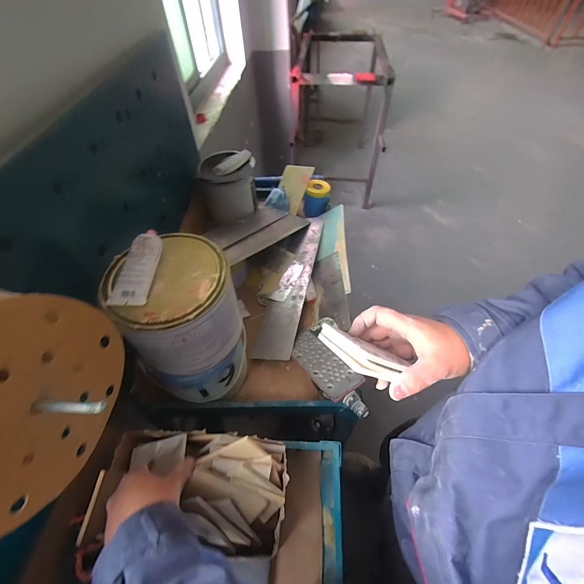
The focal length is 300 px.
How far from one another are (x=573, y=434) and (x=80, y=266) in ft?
1.816

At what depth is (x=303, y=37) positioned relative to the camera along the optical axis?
2.265m

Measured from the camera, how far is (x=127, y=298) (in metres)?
0.357

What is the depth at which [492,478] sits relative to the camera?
0.745 ft

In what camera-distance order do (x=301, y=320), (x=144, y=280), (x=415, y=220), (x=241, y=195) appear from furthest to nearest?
(x=415, y=220)
(x=241, y=195)
(x=301, y=320)
(x=144, y=280)

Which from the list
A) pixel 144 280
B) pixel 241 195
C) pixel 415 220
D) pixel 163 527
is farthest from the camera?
pixel 415 220

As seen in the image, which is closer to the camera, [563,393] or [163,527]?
[563,393]

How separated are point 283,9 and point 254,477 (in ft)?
8.126

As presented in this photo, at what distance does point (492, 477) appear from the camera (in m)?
0.227

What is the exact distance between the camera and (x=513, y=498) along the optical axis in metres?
0.221

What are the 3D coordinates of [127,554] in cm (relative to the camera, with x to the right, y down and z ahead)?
(-13.8, 22.1, 25.0)

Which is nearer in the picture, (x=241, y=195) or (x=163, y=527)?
(x=163, y=527)

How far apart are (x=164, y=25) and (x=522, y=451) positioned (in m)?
1.040

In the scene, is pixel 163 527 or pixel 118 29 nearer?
pixel 163 527

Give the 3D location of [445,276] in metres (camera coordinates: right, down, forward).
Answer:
(0.942, -0.093, 1.820)

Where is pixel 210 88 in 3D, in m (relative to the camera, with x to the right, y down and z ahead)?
(-0.359, -0.891, 1.303)

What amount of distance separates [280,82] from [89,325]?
1.986 m

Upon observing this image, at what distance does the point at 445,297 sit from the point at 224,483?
174.6cm

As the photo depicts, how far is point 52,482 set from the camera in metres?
0.210

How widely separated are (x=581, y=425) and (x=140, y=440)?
0.524m

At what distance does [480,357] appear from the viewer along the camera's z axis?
305 mm

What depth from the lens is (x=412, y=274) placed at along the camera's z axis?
178.0cm

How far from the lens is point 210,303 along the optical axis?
1.189 ft
